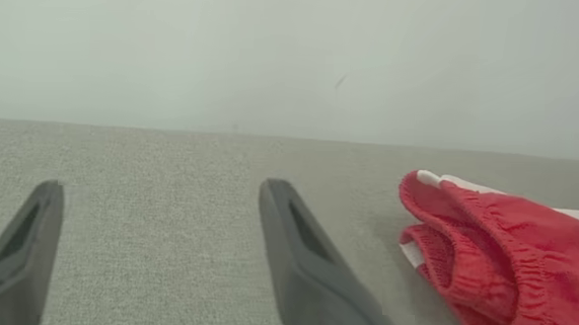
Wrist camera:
In this image, which is closer: point [3, 317] or point [444, 167]? Answer in JSON. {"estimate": "point [3, 317]"}
Checking: how far is point [200, 11] from my camera right now, in centimeters? Answer in JSON. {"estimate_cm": 58.0}
What is the distance between the camera and point [196, 179], in centimeters? Answer in JSON. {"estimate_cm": 37.3}
How far from the camera would you say point [516, 9] is, in centimeters? Answer in JSON. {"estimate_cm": 68.3}
Is point [213, 323] located more distant from the camera compared to point [527, 136]? Answer in JSON. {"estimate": false}
Checking: how far is point [196, 179] from point [444, 167], in centimeters? Answer in JSON. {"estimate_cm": 23.8}
Between point [527, 136] and point [200, 11], how far is it, in centimeters? Answer in JSON. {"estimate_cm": 48.6}
